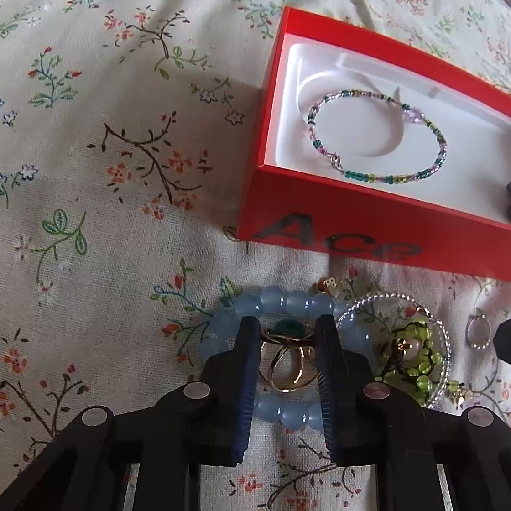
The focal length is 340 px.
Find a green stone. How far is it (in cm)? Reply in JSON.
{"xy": [289, 327], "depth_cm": 13.3}
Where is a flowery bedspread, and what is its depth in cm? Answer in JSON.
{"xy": [96, 64], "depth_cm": 14.3}
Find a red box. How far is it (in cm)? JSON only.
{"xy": [291, 208], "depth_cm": 11.3}
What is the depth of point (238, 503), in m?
0.098
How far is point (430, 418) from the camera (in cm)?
6.7
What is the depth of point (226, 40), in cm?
17.6
